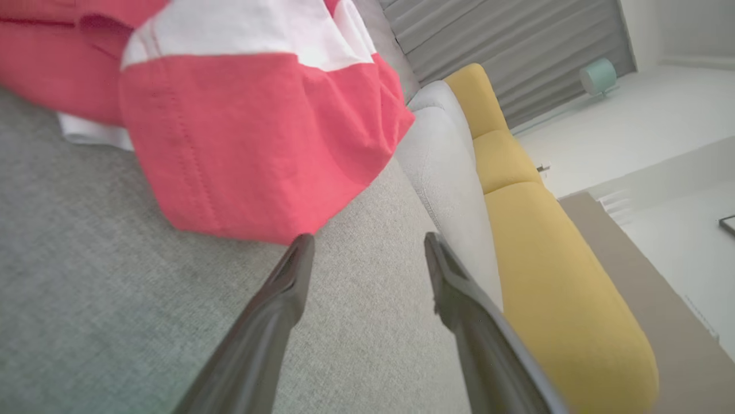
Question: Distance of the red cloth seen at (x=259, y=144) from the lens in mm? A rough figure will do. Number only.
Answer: 106

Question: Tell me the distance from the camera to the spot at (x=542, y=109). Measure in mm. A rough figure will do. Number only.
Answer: 3265

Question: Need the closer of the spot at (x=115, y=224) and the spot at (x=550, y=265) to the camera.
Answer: spot at (x=115, y=224)

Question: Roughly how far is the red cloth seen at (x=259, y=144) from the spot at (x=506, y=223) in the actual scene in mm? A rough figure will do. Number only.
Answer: 1426

